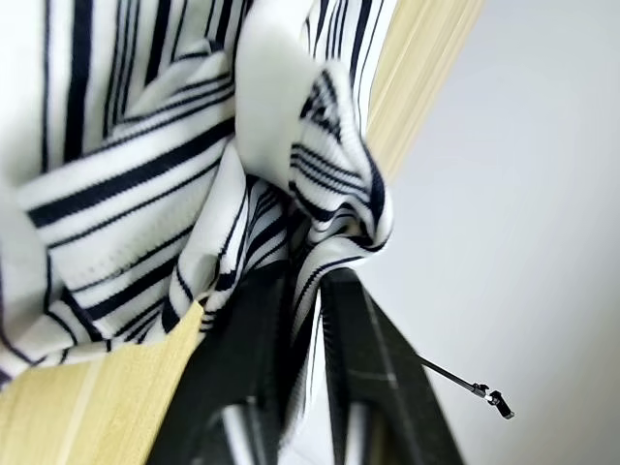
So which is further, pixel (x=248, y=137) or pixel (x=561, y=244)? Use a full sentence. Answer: Between pixel (x=561, y=244) and pixel (x=248, y=137), the one that lies farther from the camera is pixel (x=561, y=244).
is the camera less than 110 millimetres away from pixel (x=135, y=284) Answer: yep
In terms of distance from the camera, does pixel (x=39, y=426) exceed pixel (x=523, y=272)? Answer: nope
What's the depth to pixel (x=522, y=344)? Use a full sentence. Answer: Relative to the camera, pixel (x=522, y=344) sits at a depth of 859 millimetres.
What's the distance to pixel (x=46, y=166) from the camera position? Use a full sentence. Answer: The distance from the camera to pixel (x=46, y=166) is 60 millimetres.
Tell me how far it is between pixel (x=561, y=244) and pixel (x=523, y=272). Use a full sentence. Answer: The direct distance between pixel (x=561, y=244) and pixel (x=523, y=272) works out to 123 millimetres.
